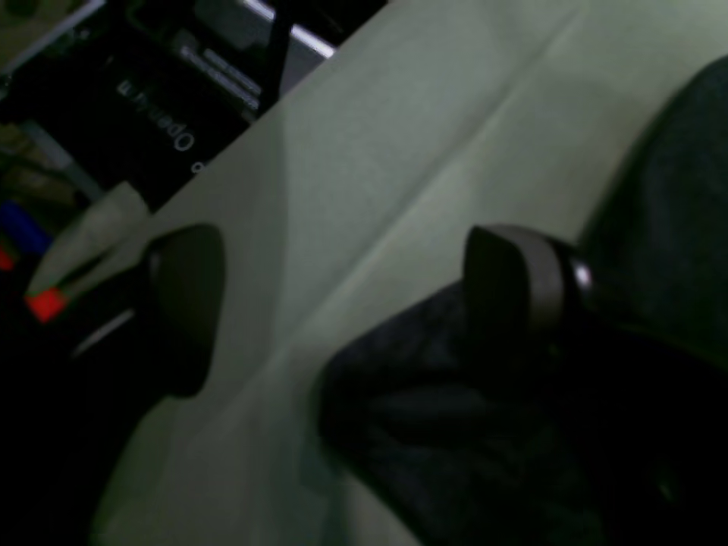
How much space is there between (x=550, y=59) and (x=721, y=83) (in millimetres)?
86

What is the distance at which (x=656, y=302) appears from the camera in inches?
7.17

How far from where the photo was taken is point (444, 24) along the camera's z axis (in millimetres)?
254

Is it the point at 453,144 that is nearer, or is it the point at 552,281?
the point at 552,281

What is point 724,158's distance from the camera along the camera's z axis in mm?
204

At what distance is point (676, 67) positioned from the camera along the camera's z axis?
0.755ft

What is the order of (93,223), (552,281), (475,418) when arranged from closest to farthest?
1. (552,281)
2. (475,418)
3. (93,223)

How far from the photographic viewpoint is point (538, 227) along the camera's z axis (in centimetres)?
20.1

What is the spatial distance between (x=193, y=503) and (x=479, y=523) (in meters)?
0.115

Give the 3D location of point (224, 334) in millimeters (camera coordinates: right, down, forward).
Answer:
(-66, 29, 194)

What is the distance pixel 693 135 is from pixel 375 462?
221 millimetres

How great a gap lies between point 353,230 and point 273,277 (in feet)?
0.152

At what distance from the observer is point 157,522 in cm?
16.4

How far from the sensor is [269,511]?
0.536 feet

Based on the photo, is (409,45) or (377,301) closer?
(377,301)

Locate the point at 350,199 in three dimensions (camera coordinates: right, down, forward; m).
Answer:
(-0.007, -0.038, 0.215)

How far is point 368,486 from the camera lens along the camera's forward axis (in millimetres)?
165

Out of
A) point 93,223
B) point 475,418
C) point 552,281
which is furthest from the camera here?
point 93,223

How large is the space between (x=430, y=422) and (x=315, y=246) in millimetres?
98

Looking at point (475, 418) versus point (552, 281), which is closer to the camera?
point (552, 281)

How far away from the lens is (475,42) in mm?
247

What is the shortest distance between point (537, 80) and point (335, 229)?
0.141 metres

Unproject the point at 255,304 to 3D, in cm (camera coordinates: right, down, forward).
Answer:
(-5.3, 1.5, 19.8)
